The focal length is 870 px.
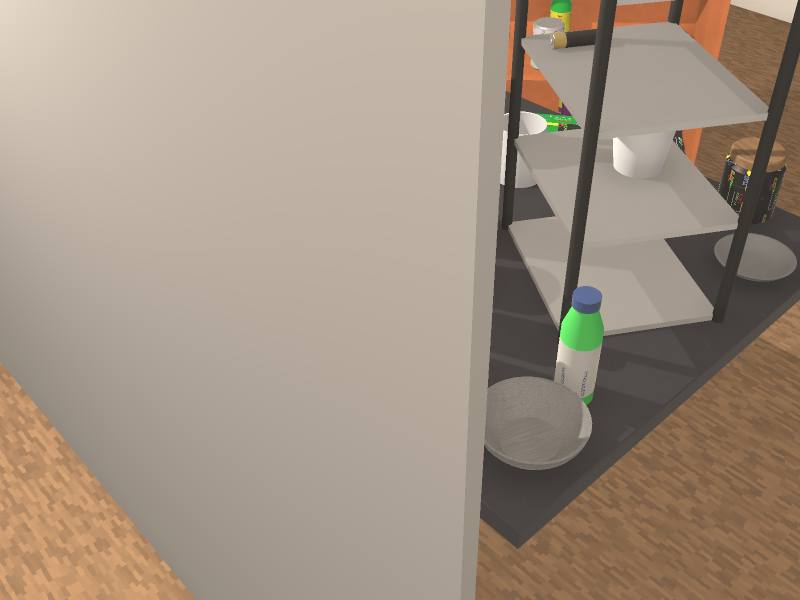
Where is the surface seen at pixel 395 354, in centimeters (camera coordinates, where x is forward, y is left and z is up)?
(68.2, 0.4, -4.3)

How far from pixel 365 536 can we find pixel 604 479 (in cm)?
119.2

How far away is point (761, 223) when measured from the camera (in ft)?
4.075

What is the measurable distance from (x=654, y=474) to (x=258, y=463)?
1.206 meters

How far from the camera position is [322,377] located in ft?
2.643

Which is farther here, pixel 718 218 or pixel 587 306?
pixel 718 218

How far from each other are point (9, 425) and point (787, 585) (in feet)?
5.926

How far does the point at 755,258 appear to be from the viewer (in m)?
1.173

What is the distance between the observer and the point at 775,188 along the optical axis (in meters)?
1.200

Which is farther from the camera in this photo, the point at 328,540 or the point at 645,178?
the point at 645,178

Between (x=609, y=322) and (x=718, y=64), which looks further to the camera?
(x=609, y=322)

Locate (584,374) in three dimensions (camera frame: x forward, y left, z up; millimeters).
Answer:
(943, -200, -81)

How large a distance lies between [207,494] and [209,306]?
18.75 inches

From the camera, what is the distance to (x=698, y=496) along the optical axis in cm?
193.4

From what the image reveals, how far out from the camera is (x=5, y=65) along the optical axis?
3.615ft

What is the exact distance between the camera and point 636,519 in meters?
1.890

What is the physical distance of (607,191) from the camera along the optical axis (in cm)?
104.8
